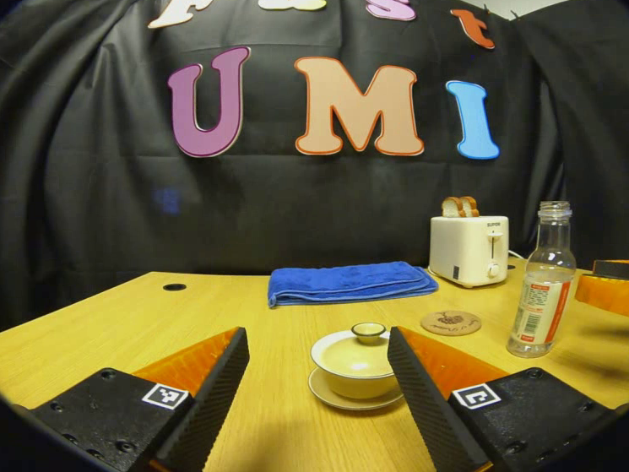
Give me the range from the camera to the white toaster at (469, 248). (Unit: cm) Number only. 47.2
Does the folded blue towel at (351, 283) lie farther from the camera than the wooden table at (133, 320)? Yes.
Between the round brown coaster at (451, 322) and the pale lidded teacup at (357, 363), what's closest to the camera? pale lidded teacup
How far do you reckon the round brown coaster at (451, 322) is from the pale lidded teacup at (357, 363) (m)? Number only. 0.222
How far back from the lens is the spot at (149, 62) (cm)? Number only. 55.3
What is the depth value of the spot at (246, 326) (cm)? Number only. 37.1
